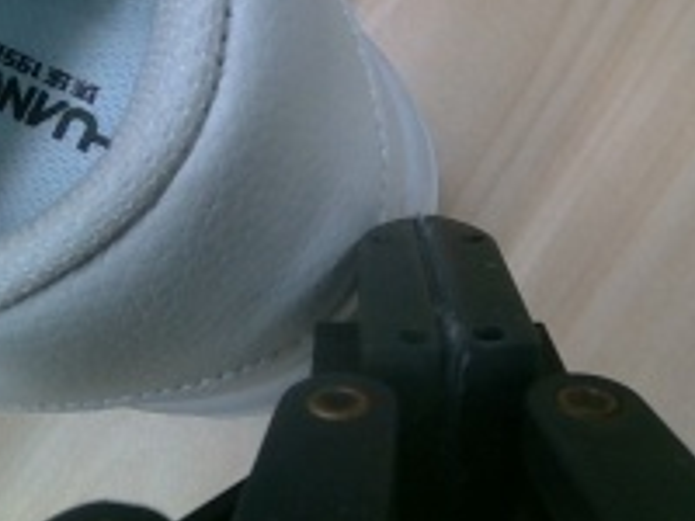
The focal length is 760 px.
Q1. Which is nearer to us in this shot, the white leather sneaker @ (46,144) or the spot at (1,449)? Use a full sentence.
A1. In the comparison between the white leather sneaker @ (46,144) and the spot at (1,449), the closer to the camera is the white leather sneaker @ (46,144).

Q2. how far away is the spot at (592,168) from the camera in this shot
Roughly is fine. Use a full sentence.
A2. The camera sees the spot at (592,168) at a depth of 17 cm.

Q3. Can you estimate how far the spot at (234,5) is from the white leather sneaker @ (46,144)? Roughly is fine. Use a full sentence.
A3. The distance from the white leather sneaker @ (46,144) to the spot at (234,5) is 7 cm.

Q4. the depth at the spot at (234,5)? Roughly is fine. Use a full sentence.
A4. Seen from the camera, the spot at (234,5) lies at a depth of 7 cm.

